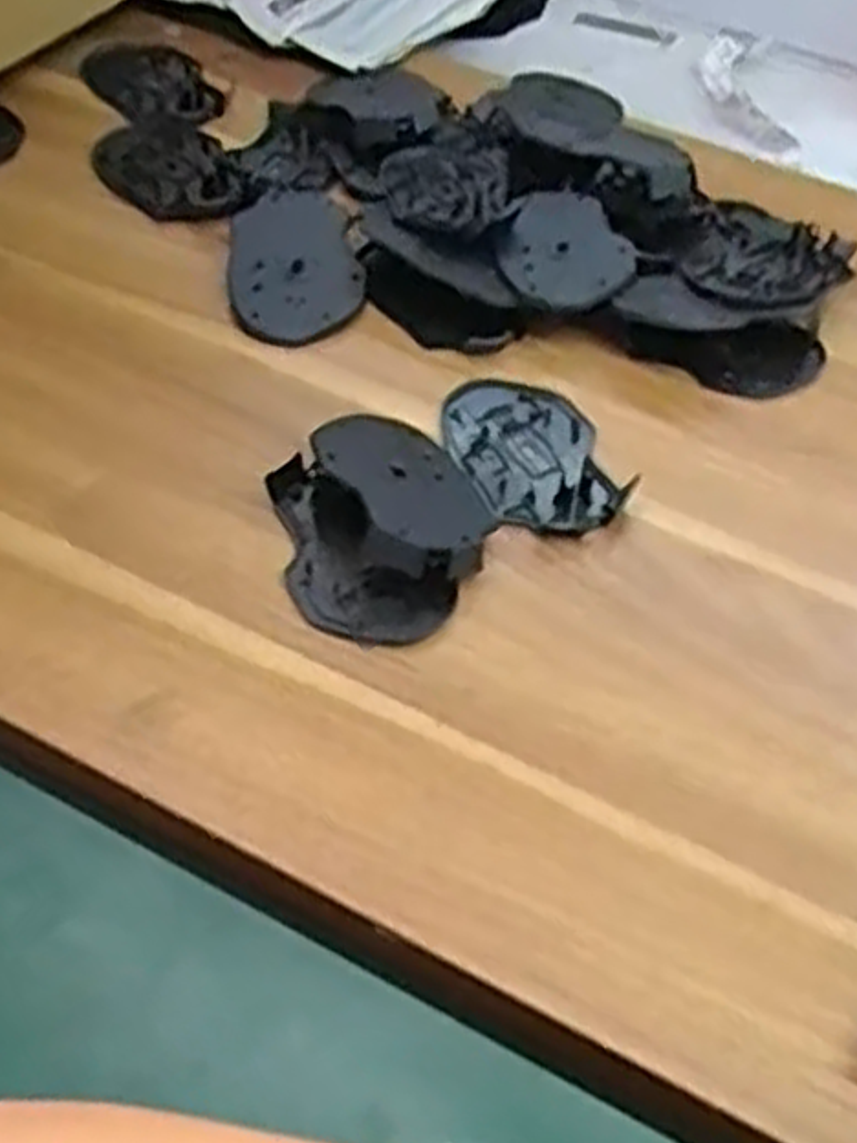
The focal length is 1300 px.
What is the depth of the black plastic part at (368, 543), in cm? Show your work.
Opposite edges: (381, 416), (381, 646)
Physical span ≈ 10.6 cm
Apparent span = 646 − 416 = 230 px
Distance = focal length × physical span ÷ apparent span = 1300 × 10.6 ÷ 230 = 59.9 cm
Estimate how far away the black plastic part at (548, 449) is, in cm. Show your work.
Opposite edges: (472, 381), (587, 535)
Physical span ≈ 9.5 cm
Apparent span = √((587 − 472)² + (535 − 381)²) = 192 px
Distance = focal length × physical span ÷ apparent span = 1300 × 9.5 ÷ 192 = 64.3 cm
